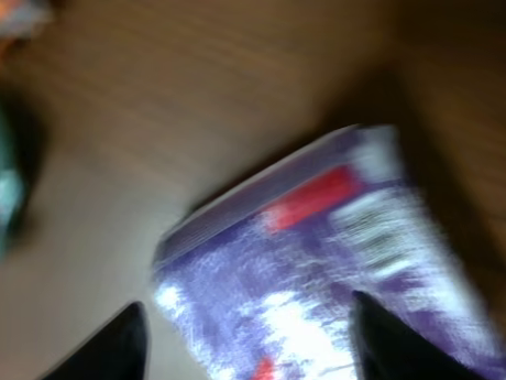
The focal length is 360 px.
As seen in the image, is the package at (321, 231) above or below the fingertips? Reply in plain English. In the image, the package at (321, 231) is above the fingertips.
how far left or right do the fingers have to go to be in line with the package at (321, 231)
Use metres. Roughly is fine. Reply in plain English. For the package at (321, 231): 0.03 m right.
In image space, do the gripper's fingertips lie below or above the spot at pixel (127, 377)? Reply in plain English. The gripper's fingertips appear above the spot at pixel (127, 377) in the camera image.
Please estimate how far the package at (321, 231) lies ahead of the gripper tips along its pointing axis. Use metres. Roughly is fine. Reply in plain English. About 0.05 m along the axis.
